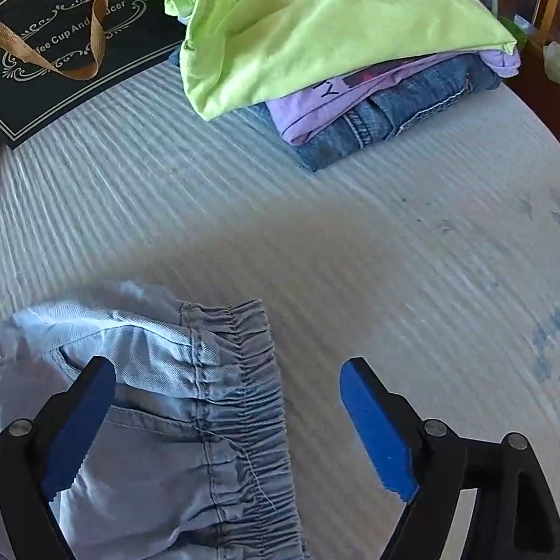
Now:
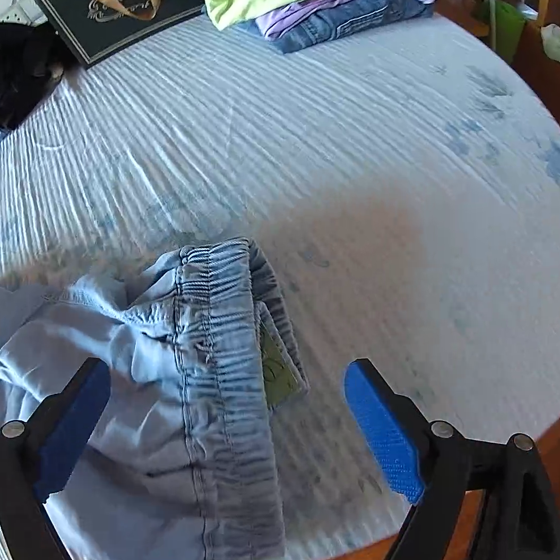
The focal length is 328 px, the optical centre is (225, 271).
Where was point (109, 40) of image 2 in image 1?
[37, 108]
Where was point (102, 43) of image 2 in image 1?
[28, 113]
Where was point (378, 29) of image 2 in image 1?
[441, 117]
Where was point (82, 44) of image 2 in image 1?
[0, 116]
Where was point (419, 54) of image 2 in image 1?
[499, 174]
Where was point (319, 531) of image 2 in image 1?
out of view
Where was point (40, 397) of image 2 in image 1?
out of view
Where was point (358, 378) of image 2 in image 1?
on the gripper
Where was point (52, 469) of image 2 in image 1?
on the gripper
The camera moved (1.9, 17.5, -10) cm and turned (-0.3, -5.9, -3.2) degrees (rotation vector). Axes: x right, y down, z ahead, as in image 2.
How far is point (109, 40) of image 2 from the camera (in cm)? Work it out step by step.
Same point in image 1: (37, 108)
Lens distortion: too large to triangulate
Depth by eye ≈ 39.9 cm
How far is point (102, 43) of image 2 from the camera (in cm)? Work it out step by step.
Same point in image 1: (28, 113)
Lens distortion: too large to triangulate
Depth by eye ≈ 39.9 cm
